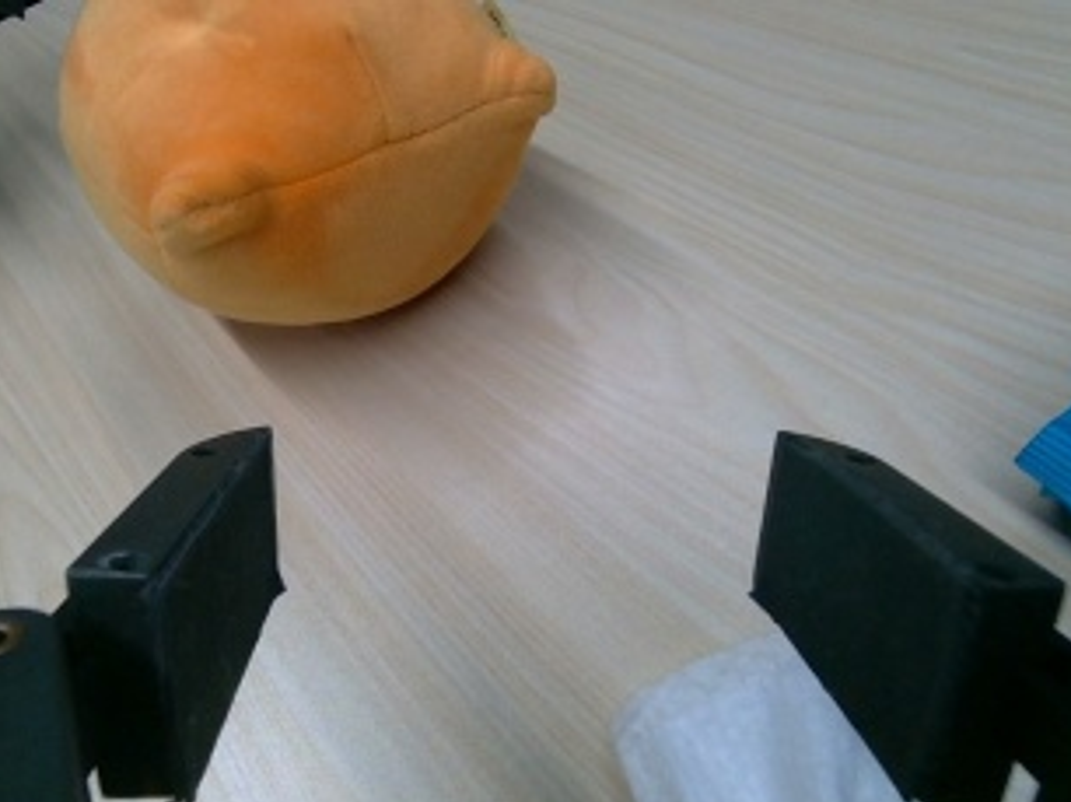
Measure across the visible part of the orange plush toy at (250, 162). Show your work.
Physical size ≈ 12.0 cm
Opposite edges: (75, 162), (519, 162)
Size in pixels = 519 - 75 = 444 px
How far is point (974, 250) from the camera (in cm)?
21.4
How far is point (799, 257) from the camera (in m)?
0.226
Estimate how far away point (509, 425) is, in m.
0.209
